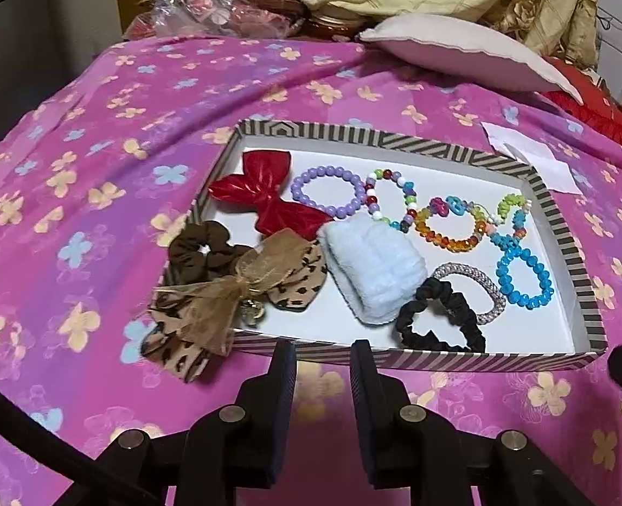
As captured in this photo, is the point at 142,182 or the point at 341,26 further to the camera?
the point at 341,26

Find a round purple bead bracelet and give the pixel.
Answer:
[330, 191]

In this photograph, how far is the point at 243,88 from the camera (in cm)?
40.9

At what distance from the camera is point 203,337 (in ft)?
0.54

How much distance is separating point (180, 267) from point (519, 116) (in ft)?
1.84

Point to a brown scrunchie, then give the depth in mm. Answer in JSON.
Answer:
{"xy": [203, 251], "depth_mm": 222}

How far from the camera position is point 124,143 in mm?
337

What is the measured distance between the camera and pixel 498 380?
0.660ft

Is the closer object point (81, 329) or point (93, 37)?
point (81, 329)

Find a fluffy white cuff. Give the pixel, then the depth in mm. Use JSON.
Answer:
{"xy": [373, 270], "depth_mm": 208}

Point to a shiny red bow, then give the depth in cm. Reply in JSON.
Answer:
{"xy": [270, 199], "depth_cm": 27.2}

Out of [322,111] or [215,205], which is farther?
[322,111]

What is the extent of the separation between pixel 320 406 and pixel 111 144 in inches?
14.47

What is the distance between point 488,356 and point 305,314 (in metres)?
0.13

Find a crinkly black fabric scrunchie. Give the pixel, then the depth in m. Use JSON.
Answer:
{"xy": [438, 316], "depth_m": 0.231}

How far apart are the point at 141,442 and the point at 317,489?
139mm

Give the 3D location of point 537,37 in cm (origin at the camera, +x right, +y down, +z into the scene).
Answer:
(68.3, -67.6, 68.6)

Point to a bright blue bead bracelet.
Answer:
[523,278]

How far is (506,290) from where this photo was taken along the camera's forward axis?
0.24 meters

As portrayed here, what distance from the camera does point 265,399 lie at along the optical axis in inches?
3.34

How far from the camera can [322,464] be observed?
169mm

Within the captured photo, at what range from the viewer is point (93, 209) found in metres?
0.29

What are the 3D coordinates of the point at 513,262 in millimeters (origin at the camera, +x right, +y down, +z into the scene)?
(185, 7, 266)
